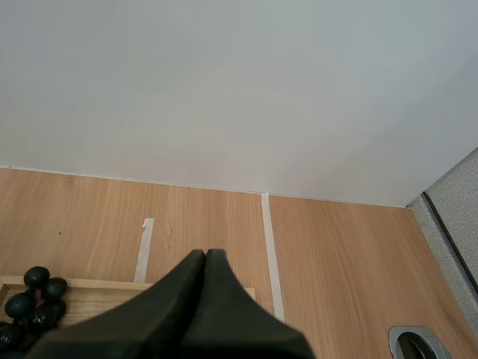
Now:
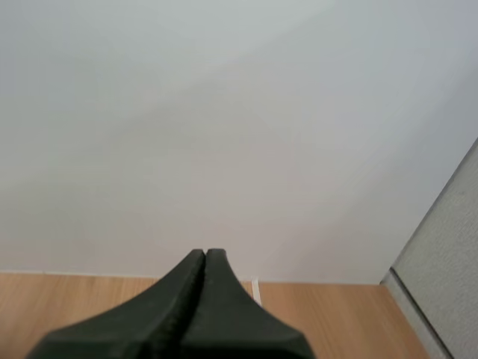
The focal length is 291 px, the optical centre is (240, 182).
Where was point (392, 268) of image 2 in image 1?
[425, 192]
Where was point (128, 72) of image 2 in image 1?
out of view
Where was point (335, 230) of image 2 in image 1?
[374, 142]
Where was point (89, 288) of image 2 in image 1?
[67, 188]
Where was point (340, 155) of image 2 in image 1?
[418, 29]
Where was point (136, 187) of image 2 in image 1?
[111, 56]
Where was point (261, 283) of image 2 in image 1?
[271, 196]
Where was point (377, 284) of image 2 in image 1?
[402, 207]
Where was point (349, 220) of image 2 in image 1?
[397, 129]
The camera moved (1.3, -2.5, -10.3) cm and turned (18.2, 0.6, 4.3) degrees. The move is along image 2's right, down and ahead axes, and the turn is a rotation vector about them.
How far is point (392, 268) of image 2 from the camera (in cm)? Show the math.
Match in image 1: (425, 192)
Lens distortion: small
Without the rotation = (425, 192) rotated by (-18.2, -0.6, -4.3) degrees = (435, 273)
Shift in x = 435 − 392 = 43 px
Pixels from centre = 435 − 240 = 195 px
Depth = (focal length × move right − pixels from centre × move ahead) / shift = (291 × 1.3 − 195 × (-10.3)) / 43 = (378.3 − (-2008.5)) / 43 = 2386.8 / 43 = 55.5 cm
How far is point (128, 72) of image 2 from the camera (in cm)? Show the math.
Match in image 1: out of view, so can't triangulate
Depth by eye ≈ 30.8 cm
